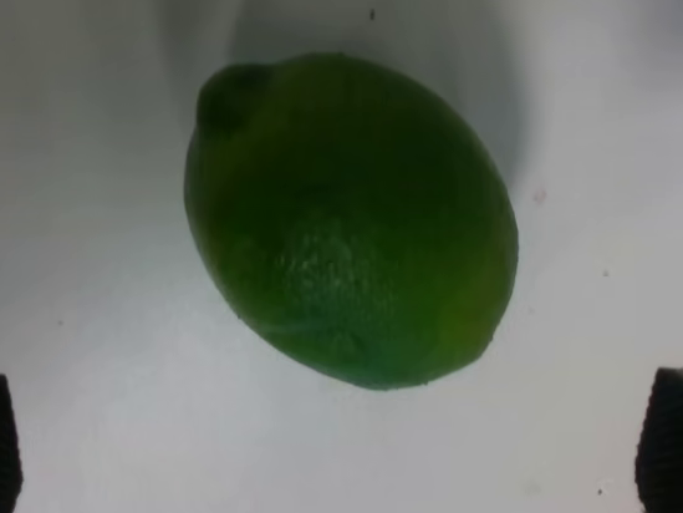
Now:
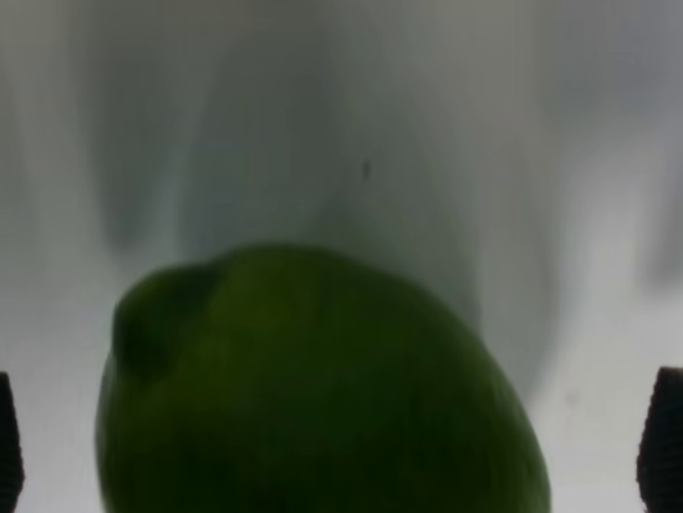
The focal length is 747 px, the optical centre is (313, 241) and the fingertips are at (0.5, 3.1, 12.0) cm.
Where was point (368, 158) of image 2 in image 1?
[375, 7]
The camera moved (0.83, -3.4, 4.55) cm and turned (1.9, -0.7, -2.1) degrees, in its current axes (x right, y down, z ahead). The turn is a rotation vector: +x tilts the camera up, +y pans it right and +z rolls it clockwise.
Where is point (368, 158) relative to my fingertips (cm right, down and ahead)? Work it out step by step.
Same point in image 1: (375, 7)
Lens distortion: small
Corrected for the turn = (375, 7) rotated by (-1.9, 0.7, 2.1) degrees = (392, 36)
Disparity in y = 36 - 158 = -122 px
Pixels from centre = 36 - 241 = -205 px
Depth = (focal length * move down - pixels from centre * move ahead) / disparity = (747 * (-3.4) - (-205) * 4.55) / (-122) = (-2539.8 - (-932.75)) / (-122) = -1607.05 / (-122) = 13.2 cm
Right of the camera = (x - centre x) * depth / focal length = (368 - 313) * 13.2 / 747 = 1.0 cm
Down from the camera = (y - centre y) * depth / focal length = (158 - 241) * 13.2 / 747 = -1.5 cm
Offset = (right, down, depth) - fingertips = (1.0, -1.5, 13.2) - (0.5, 3.1, 12.0) = (0.5, -4.6, 1.2) cm
Would closing now pinch that exact spot? no
